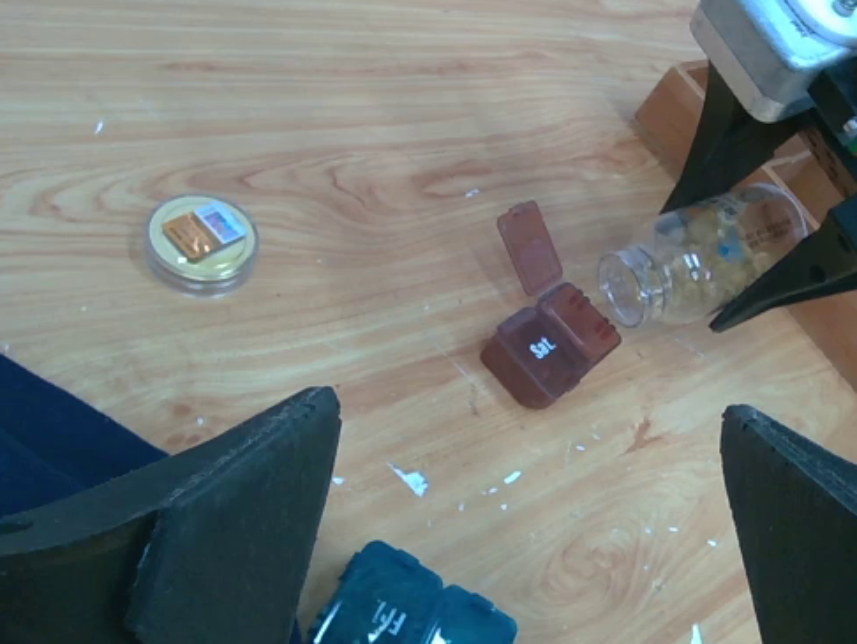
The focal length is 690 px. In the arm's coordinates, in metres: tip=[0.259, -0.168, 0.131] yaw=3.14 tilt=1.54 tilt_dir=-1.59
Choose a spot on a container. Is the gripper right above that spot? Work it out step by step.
Container: at (702, 251)
Where the gripper would land: (398, 551)
Error right in the image ≈ 0.100 m
Error up in the image ≈ 0.130 m
Image right, in the arm's axes = (cos(yaw), sin(yaw)) = (cos(3.14), sin(3.14)) = (-1.000, 0.002)
Image up, in the arm's axes = (-sin(yaw), cos(yaw)) = (-0.002, -1.000)
Move = error right × image right + error up × image up = 0.100 × (-1.000, 0.002) + 0.130 × (-0.002, -1.000) = (-0.100, -0.130) m
Goal = tip + move = (0.259, -0.168) + (-0.100, -0.130) = (0.159, -0.298) m
Length of the move = √((-0.100)² + (-0.130)²) = 0.164 m
Lined up (within 0.02 m)? 0.164 ≥ 0.02, so no
